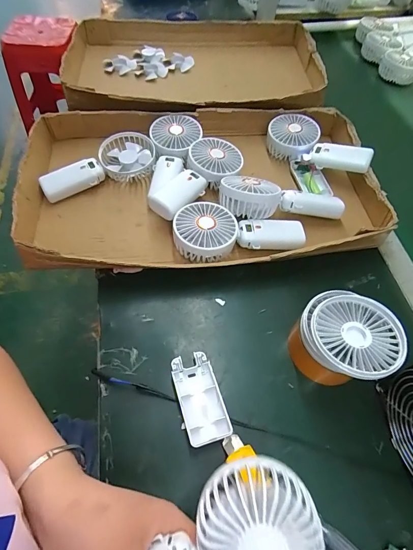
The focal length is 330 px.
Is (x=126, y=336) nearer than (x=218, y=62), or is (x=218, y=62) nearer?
(x=126, y=336)

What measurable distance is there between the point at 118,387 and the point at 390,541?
30.1cm

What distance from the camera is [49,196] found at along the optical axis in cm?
49.9

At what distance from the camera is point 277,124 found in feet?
1.89

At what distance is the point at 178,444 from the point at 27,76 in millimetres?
1675

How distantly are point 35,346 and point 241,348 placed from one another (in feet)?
3.35

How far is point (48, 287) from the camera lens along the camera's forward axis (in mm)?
1278

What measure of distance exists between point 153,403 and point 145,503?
4.78 inches

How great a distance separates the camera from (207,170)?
0.50m

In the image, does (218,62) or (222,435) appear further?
(218,62)

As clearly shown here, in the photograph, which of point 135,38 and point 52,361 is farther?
point 52,361

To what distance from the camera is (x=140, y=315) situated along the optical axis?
41.8 centimetres

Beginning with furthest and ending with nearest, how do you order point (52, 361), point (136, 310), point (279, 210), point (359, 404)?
point (52, 361), point (279, 210), point (136, 310), point (359, 404)

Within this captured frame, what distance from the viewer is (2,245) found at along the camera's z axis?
1.37 meters

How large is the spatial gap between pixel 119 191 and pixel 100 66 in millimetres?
387

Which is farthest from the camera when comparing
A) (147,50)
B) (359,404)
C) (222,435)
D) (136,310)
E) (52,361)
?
(52,361)

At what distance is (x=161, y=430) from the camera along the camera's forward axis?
348 millimetres

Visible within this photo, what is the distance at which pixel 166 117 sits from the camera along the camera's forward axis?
0.56 meters

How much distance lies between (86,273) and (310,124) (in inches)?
38.73

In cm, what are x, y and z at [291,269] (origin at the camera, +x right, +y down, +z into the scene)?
(12.0, -0.8, 46.5)

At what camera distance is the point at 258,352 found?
401 mm

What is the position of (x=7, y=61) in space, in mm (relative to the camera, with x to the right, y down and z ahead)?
(-844, -908, 1398)

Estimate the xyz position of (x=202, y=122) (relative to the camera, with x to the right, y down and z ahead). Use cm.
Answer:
(-0.7, -27.5, 59.4)
